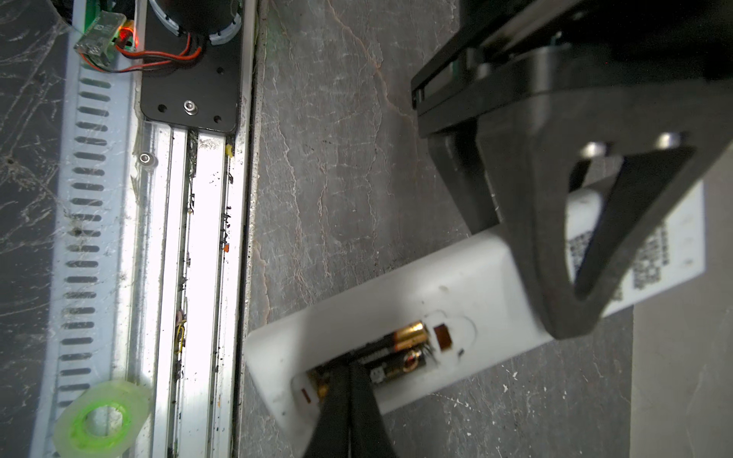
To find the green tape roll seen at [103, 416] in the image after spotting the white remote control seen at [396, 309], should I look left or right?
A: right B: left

B

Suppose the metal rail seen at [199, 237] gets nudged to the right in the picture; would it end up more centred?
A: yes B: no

A

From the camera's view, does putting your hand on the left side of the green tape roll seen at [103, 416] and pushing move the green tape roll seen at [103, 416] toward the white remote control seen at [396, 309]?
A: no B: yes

B

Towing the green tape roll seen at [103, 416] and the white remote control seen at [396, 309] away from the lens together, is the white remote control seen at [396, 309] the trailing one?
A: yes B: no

A

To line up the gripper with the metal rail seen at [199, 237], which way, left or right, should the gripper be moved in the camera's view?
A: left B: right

A

